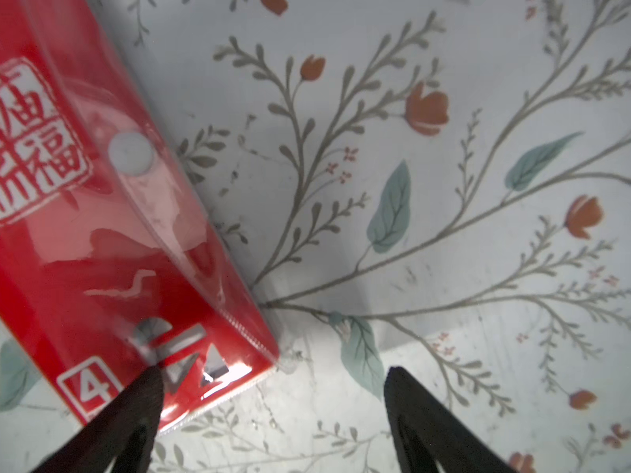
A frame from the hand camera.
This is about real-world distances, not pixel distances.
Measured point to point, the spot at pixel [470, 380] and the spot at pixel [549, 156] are 8.7 cm apart.
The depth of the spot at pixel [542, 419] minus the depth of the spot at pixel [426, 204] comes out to 2.6 cm.
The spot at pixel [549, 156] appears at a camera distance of 11.1 cm.
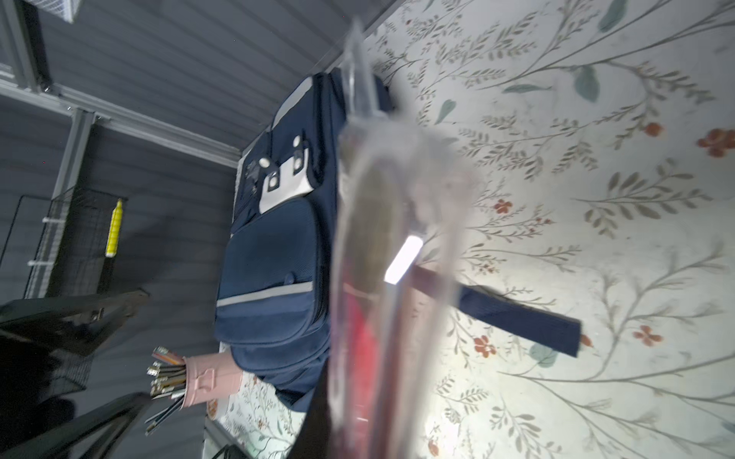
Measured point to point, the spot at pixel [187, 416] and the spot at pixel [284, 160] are 74.3 cm apart.
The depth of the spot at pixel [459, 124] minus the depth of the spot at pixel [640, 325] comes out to 12.2 cm.
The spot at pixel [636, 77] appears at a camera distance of 19.6 cm.
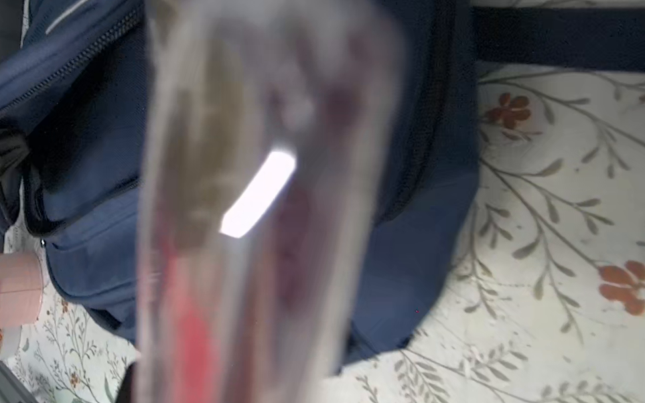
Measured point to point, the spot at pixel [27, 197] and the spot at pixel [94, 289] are 6.0 cm apart.
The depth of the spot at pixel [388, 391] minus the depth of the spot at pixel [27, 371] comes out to -28.5 cm.
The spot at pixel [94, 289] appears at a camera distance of 22.9 cm.
